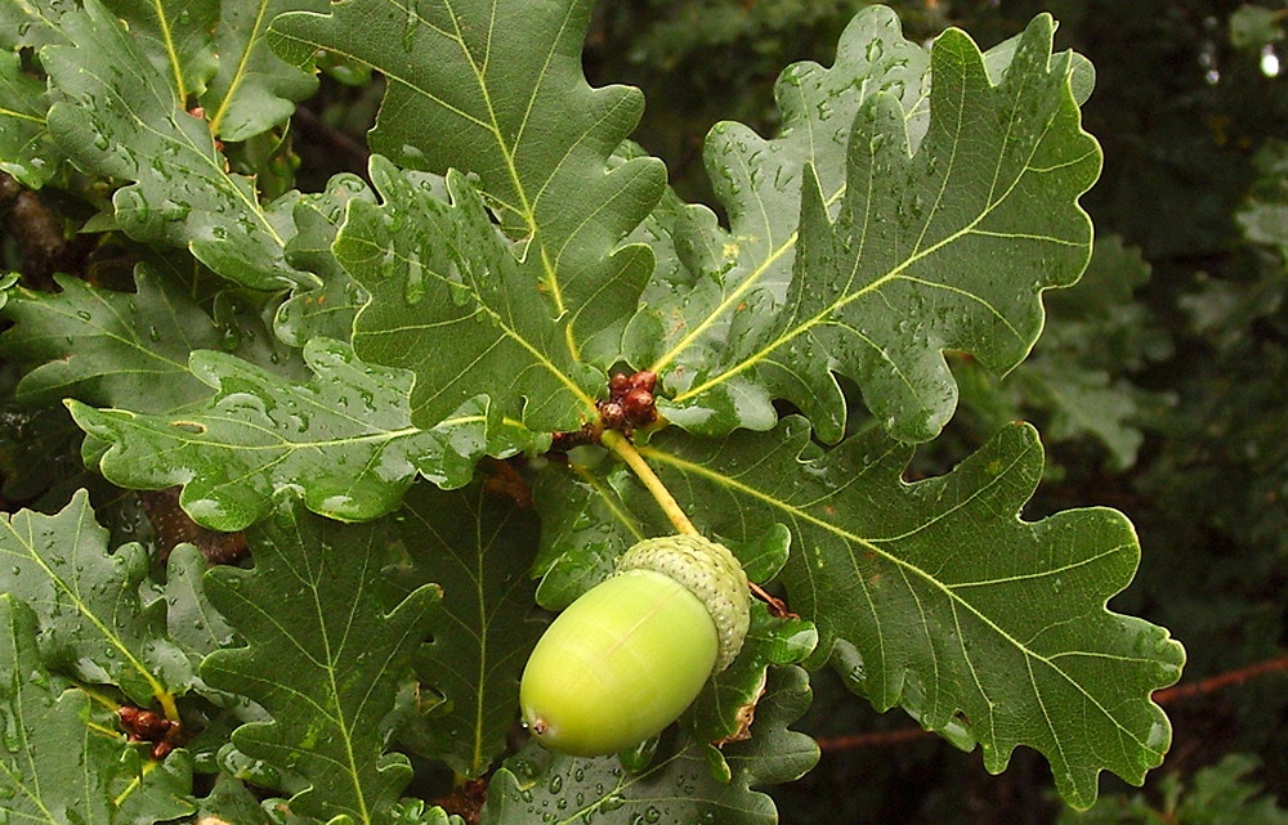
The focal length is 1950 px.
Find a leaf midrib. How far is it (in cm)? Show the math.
Position in the image: (894, 559)
Opposite edges: (643, 447), (1153, 748)
Span in pixels = sqrt((1153 - 643)^2 + (748 - 447)^2) = 592 px
Real span: about 6.7 cm
Distance = focal length * real span / span in pixels = 1950 * 6.7 / 592 = 22.1 cm
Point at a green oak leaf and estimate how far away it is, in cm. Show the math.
Position in the image: (953, 591)
Opposite edges: (656, 436), (1170, 726)
Span in pixels = sqrt((1170 - 656)^2 + (726 - 436)^2) = 590 px
Real span: about 6.5 cm
Distance = focal length * real span / span in pixels = 1950 * 6.5 / 590 = 21.5 cm
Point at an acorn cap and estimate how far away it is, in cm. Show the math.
Position in the image: (701, 582)
Opposite edges: (647, 538), (747, 627)
Span in pixels = sqrt((747 - 647)^2 + (627 - 538)^2) = 134 px
Real span: about 1.4 cm
Distance = focal length * real span / span in pixels = 1950 * 1.4 / 134 = 20.4 cm
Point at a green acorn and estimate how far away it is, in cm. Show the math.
Position in the image: (635, 646)
Opposite edges: (537, 739), (736, 559)
Span in pixels = sqrt((736 - 537)^2 + (739 - 559)^2) = 268 px
Real span: about 2.7 cm
Distance = focal length * real span / span in pixels = 1950 * 2.7 / 268 = 19.6 cm
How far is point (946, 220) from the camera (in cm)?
21.0
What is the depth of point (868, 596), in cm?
21.9
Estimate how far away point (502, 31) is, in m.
0.218
